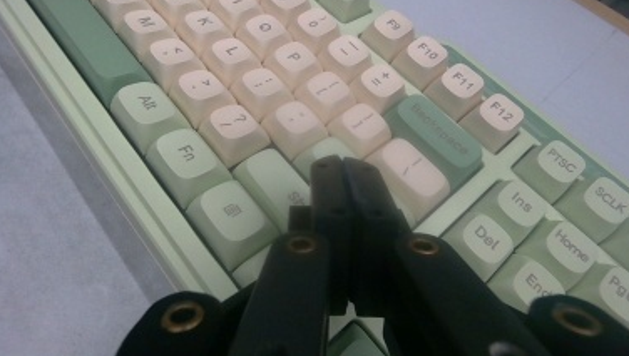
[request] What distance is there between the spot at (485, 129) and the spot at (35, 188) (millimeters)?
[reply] about 160 millimeters
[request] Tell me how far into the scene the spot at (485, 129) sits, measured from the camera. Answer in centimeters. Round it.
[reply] about 14 centimeters
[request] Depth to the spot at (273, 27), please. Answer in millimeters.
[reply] about 143 millimeters
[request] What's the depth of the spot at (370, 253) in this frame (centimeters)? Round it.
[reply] about 7 centimeters
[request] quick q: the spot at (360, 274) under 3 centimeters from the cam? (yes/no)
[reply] no
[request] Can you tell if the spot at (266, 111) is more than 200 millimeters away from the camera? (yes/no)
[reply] no
